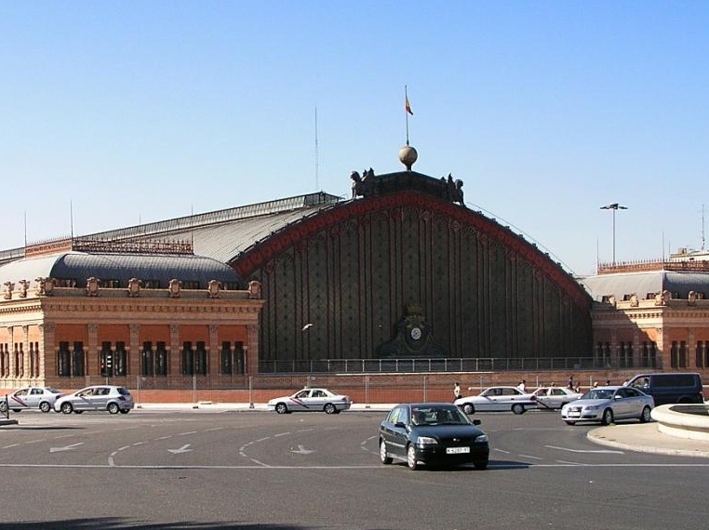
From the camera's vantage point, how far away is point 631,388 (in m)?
52.6

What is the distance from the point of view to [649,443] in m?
37.6

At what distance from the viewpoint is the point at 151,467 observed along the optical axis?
31.5 meters

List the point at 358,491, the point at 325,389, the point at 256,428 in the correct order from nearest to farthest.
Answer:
the point at 358,491 < the point at 256,428 < the point at 325,389

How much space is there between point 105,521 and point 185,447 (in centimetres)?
1834

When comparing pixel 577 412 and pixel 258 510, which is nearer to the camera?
pixel 258 510

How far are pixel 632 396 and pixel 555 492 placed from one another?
28.4m

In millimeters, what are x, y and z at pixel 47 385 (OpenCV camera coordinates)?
(-18270, 7185, 80083)

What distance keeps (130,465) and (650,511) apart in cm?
1503

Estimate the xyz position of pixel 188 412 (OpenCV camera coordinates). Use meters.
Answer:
(-8.40, 7.46, 67.84)

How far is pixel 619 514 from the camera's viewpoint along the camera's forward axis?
67.7 ft

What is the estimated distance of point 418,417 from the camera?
31.5 meters

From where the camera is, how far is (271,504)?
74.9 ft

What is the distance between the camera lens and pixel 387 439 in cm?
3214

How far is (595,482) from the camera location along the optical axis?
85.6 feet

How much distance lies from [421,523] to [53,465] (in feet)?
49.5

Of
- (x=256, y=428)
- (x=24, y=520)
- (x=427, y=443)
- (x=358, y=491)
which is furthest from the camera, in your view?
(x=256, y=428)

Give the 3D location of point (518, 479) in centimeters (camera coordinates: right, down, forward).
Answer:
(334, 436, 2716)

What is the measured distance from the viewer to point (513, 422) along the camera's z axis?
5431 centimetres

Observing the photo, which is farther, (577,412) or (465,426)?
(577,412)

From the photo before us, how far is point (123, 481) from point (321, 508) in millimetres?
7063

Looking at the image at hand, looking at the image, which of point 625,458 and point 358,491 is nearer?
point 358,491

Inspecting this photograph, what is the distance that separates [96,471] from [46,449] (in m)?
8.87
